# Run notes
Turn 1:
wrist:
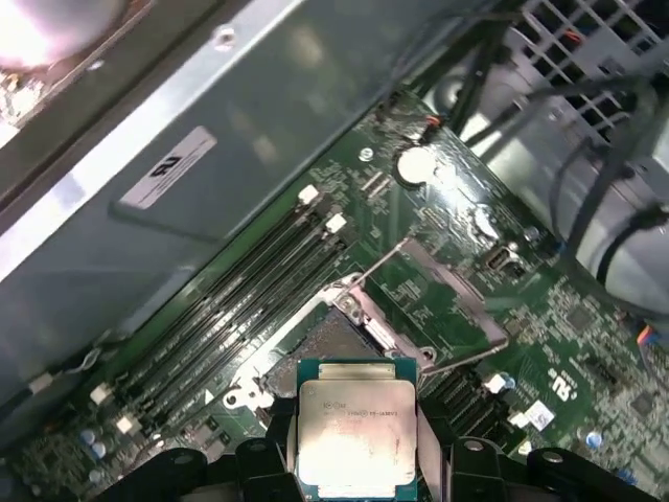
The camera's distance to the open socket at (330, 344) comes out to 0.22 m.
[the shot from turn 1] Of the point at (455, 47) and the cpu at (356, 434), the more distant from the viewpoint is the point at (455, 47).
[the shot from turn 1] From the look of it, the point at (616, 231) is 0.24 m from the camera.
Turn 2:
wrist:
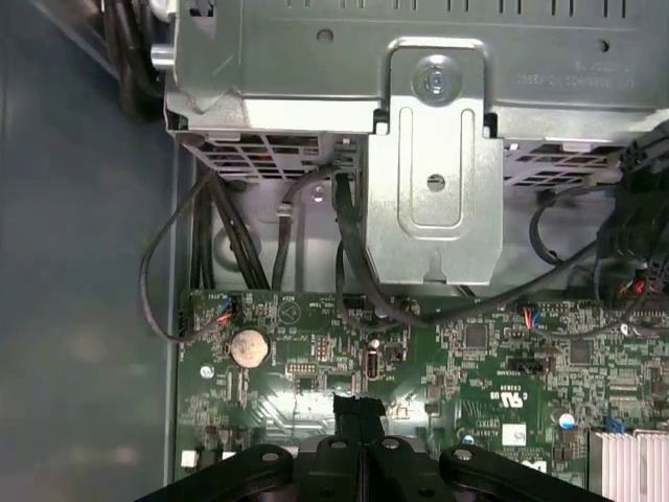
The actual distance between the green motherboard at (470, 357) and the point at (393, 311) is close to 0.08 m.
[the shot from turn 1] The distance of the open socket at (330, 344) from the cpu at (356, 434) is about 0.08 m.
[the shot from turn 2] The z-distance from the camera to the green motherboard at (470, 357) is 0.23 m.
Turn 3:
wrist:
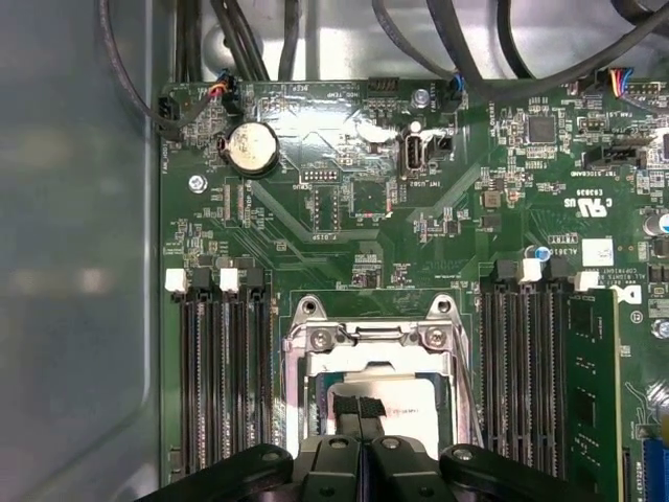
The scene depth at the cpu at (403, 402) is 0.17 m.
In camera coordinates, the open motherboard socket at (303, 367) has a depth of 0.17 m.
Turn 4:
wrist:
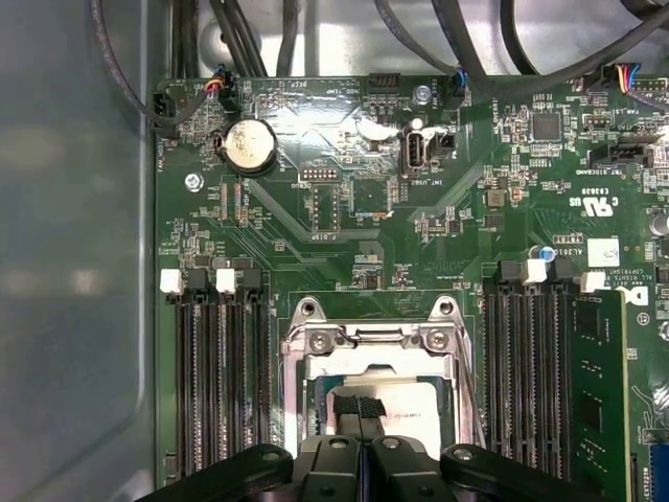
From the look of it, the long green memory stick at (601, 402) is 0.15 m from the camera.
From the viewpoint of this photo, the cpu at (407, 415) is 0.16 m away.
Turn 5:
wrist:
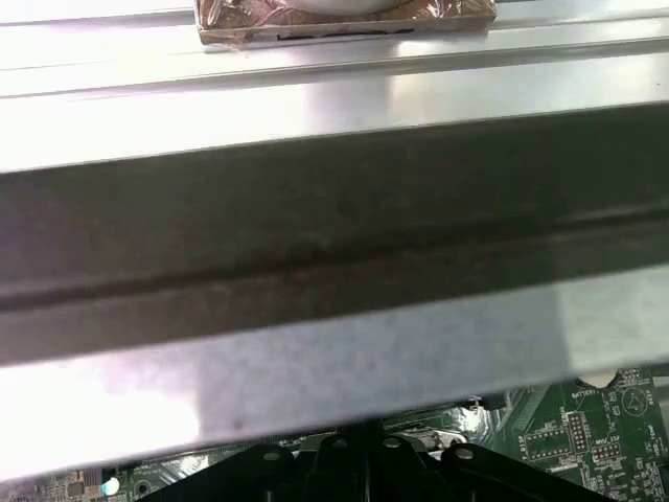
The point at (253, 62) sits 0.22 m from the camera.
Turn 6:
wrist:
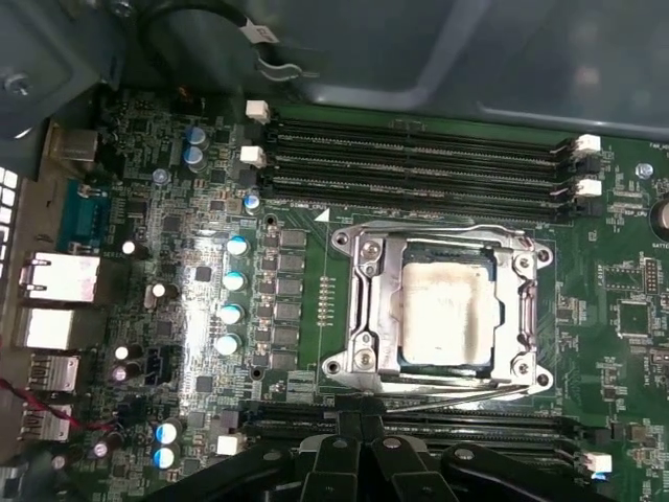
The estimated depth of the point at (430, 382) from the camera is 0.18 m.
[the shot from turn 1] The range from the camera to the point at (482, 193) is 0.23 m.
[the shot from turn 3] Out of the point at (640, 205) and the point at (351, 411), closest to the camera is the point at (351, 411).
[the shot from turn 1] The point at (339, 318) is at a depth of 0.22 m.
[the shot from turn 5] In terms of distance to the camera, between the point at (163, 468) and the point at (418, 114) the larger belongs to the point at (418, 114).
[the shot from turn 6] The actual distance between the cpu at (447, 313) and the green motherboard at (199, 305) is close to 0.11 m.
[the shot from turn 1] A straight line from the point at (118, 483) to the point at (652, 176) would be 0.20 m long.
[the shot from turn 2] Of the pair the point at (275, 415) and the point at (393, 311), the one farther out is the point at (275, 415).
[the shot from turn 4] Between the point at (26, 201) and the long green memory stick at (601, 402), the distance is 0.19 m.
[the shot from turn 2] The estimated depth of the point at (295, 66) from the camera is 0.15 m.
